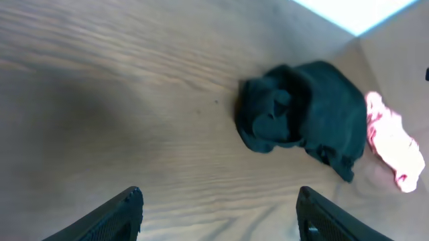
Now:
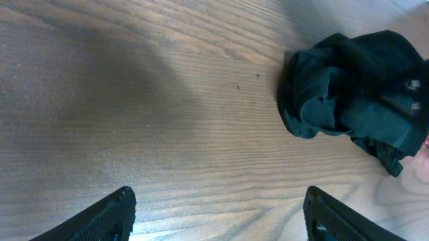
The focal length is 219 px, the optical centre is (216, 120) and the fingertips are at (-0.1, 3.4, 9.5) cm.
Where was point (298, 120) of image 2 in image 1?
[254, 137]
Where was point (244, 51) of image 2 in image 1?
[203, 82]
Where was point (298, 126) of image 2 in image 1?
[255, 142]
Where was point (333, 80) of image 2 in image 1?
[278, 101]
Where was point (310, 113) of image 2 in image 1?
[263, 129]
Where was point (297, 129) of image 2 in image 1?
[255, 145]
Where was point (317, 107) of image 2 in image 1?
[269, 124]
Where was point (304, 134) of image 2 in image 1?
[262, 149]
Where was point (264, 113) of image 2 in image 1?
[224, 133]
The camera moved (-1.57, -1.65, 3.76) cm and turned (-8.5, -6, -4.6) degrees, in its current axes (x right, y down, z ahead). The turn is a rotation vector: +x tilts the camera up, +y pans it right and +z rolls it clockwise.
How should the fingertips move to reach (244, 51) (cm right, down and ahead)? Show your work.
In image 1: (203, 82)
Lens distortion: small
Corrected for the turn = (203, 82) rotated by (8.5, 6, 4.6) degrees = (230, 47)
Parallax in x = 230 - 244 = -14 px
Pixels from centre = 230 - 216 = 14 px
Depth = (focal length * move right - pixels from centre * move ahead) / parallax = (219 * (-1.57) - 14 * 3.76) / (-14) = (-343.83 - 52.64) / (-14) = -396.47 / (-14) = 28.3 cm
Right of the camera: about 3.8 cm
Down from the camera: about -9.1 cm
Offset = (right, down, depth) - fingertips = (3.8, -9.1, 28.3) - (-0.1, 3.4, 9.5) = (3.9, -12.5, 18.8) cm
Between the fingers? no
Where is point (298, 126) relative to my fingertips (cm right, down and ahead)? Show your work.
In image 1: (255, 142)
Lens distortion: small
Corrected for the turn = (255, 142) rotated by (8.5, 6, 4.6) degrees = (278, 114)
Parallax in x = 278 - 298 = -20 px
Pixels from centre = 278 - 216 = 62 px
Depth = (focal length * move right - pixels from centre * move ahead) / parallax = (219 * (-1.57) - 62 * 3.76) / (-20) = (-343.83 - 233.12) / (-20) = -576.95 / (-20) = 28.8 cm
Right of the camera: about 11.0 cm
Down from the camera: about 0.7 cm
Offset = (right, down, depth) - fingertips = (11.0, 0.7, 28.8) - (-0.1, 3.4, 9.5) = (11.1, -2.7, 19.3) cm
Between the fingers? no
